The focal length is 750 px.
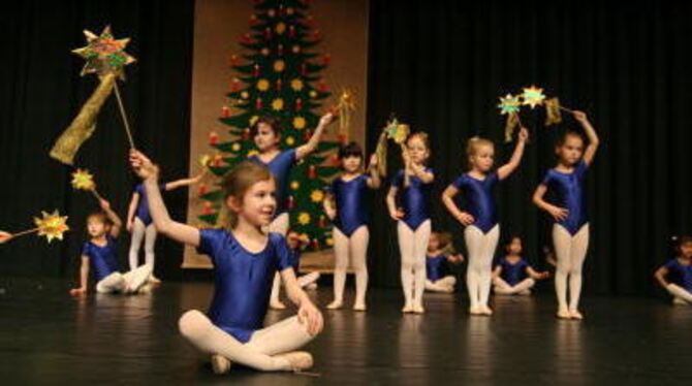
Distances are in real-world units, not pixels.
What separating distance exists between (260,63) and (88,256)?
12.0ft

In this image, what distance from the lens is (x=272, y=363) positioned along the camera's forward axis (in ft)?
8.99

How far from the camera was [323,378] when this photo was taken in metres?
2.67

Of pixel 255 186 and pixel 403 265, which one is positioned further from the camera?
pixel 403 265

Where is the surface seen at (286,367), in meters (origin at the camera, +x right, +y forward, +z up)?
(-0.22, 2.75, -0.64)

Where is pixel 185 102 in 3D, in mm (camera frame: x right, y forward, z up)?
(-2001, 9328, 1126)

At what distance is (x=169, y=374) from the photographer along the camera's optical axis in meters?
2.66

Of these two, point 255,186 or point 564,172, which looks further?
point 564,172

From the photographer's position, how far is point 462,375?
280 cm

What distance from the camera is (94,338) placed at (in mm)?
3533

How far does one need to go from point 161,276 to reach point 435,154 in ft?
11.9

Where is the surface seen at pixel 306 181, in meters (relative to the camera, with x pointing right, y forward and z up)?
(-0.48, 9.01, 0.14)

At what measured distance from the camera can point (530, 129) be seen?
8883mm

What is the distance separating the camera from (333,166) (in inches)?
355

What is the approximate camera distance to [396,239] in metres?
9.05

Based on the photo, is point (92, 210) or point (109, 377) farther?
point (92, 210)

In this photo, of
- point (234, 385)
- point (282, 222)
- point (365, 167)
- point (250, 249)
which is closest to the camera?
point (234, 385)

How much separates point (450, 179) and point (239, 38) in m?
3.15

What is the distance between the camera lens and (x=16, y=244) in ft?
30.2

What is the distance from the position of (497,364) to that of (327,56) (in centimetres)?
663

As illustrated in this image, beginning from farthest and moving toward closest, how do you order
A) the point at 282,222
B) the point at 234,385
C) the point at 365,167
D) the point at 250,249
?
the point at 365,167, the point at 282,222, the point at 250,249, the point at 234,385

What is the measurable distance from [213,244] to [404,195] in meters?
2.79

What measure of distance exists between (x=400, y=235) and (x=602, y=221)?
416 cm
